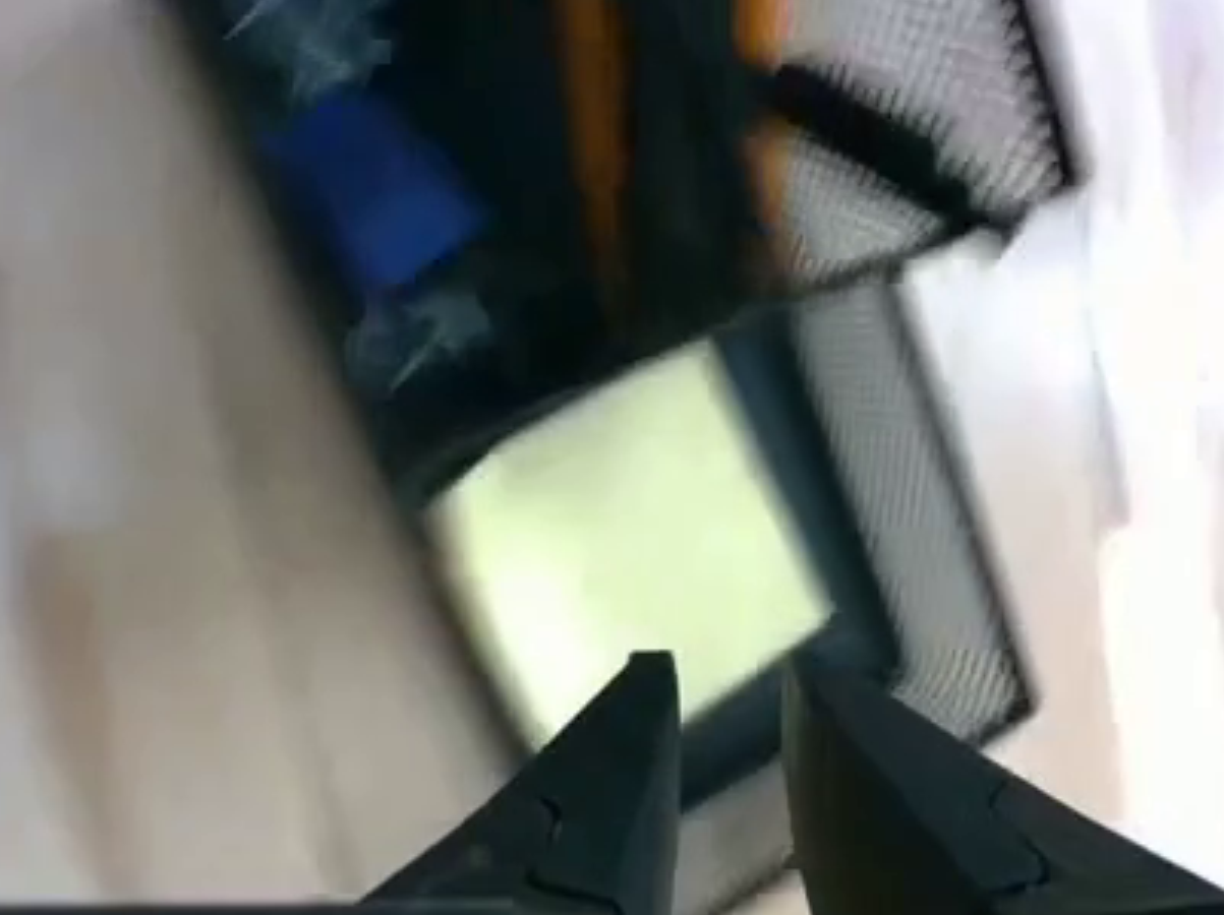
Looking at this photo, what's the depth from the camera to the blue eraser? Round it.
Approximately 19 cm

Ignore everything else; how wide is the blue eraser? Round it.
Approximately 3 cm

